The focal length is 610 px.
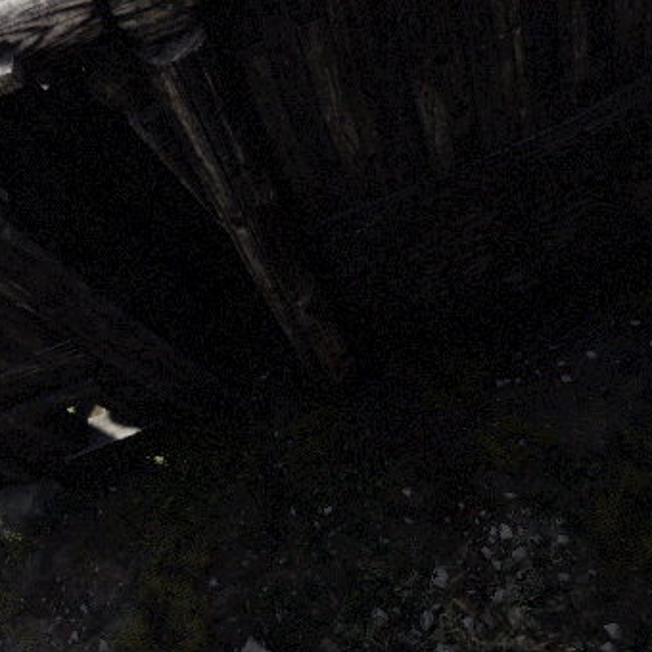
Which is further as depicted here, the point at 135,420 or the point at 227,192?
the point at 135,420

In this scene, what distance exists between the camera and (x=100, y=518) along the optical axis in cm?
746

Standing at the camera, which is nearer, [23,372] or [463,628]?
[463,628]

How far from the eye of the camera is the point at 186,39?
4.32 meters

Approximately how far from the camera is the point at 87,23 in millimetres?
4141

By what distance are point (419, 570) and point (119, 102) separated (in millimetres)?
4902

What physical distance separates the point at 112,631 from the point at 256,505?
2031 millimetres

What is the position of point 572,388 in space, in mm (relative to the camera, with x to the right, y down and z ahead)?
(2645, 685, 6548)

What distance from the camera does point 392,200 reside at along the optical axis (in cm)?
572

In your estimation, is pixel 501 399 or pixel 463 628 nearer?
pixel 463 628

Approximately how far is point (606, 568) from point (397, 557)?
193cm

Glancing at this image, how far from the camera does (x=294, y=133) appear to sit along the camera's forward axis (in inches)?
201

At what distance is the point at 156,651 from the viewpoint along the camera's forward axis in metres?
6.26

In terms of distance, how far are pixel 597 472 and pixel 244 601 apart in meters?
3.81

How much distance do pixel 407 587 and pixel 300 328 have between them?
2767 mm

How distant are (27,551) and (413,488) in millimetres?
4800

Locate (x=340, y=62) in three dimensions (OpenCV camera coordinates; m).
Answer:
(0.11, -1.99, 4.76)

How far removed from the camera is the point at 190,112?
14.8ft

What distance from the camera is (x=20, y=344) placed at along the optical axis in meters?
6.16

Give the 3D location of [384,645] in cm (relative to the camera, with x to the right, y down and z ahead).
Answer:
(55, 302, 564)

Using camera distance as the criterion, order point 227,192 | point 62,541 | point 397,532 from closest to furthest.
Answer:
point 227,192 → point 397,532 → point 62,541

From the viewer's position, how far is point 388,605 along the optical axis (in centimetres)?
584

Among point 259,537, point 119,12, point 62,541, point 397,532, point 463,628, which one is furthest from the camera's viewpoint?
point 62,541
